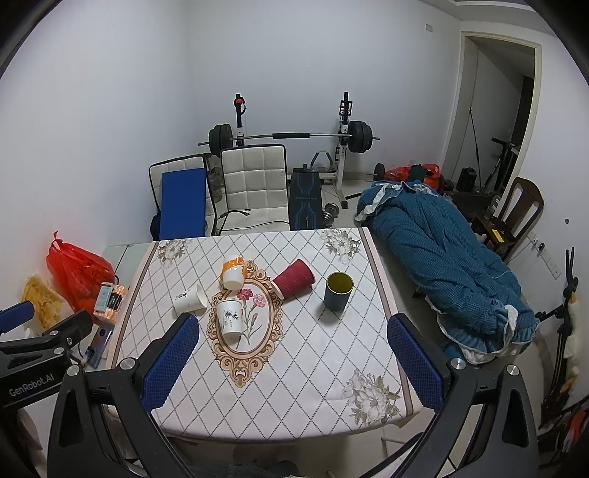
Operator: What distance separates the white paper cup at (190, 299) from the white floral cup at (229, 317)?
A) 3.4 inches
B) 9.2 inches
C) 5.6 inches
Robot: C
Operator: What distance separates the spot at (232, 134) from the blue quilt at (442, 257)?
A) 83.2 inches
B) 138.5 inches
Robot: A
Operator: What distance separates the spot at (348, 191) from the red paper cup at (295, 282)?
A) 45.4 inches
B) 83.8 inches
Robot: B
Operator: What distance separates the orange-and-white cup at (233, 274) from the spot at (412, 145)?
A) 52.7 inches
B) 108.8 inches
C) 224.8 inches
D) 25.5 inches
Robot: B
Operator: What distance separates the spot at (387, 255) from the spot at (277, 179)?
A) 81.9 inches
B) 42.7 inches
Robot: B
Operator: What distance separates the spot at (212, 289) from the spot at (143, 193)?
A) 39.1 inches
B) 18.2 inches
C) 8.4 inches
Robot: A
